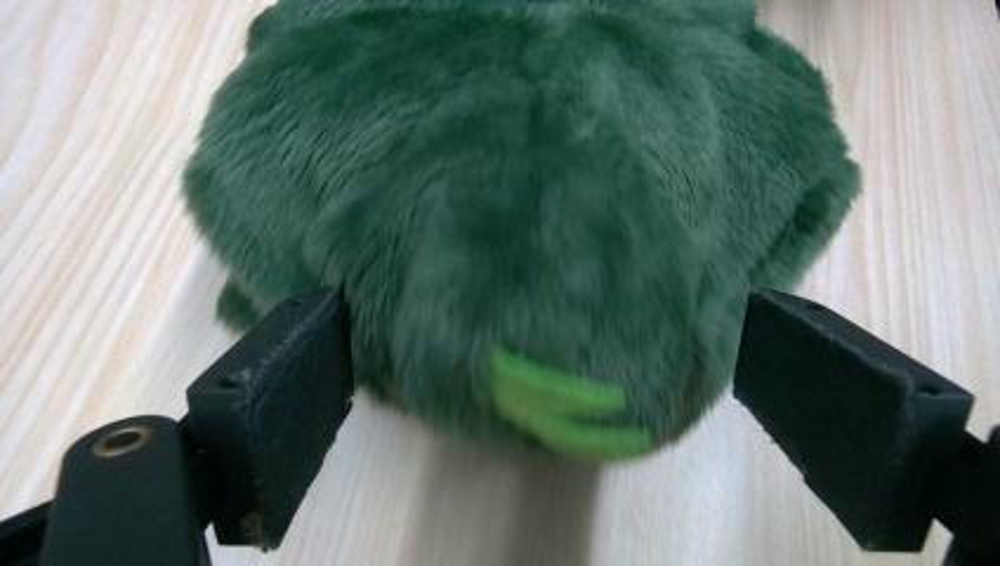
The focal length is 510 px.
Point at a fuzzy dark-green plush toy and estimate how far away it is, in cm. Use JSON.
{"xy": [550, 168], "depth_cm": 11.0}
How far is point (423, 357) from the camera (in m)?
0.092
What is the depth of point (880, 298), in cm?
16.3
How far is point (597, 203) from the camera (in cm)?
10.0
